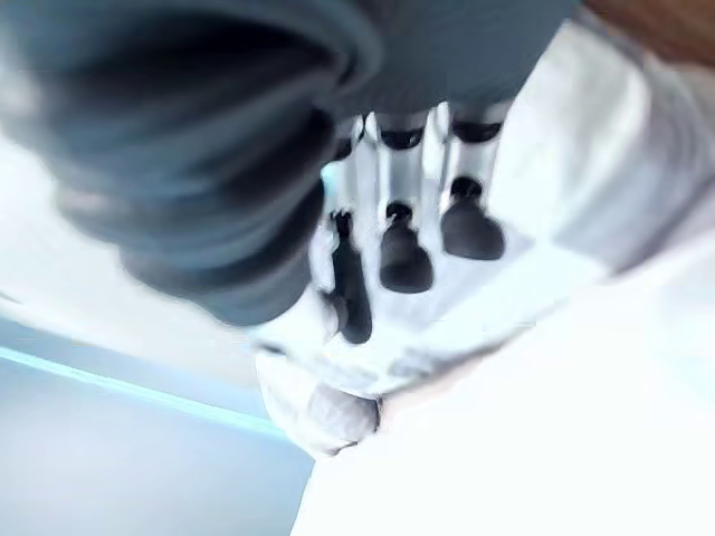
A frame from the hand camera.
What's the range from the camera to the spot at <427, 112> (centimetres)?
10.8 centimetres
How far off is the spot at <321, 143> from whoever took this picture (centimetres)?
8.1 centimetres
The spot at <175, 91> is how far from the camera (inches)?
2.0 inches
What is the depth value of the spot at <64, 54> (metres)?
0.048 metres
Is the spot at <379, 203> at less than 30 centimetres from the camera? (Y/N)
Y
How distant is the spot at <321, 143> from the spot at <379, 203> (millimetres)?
79 millimetres
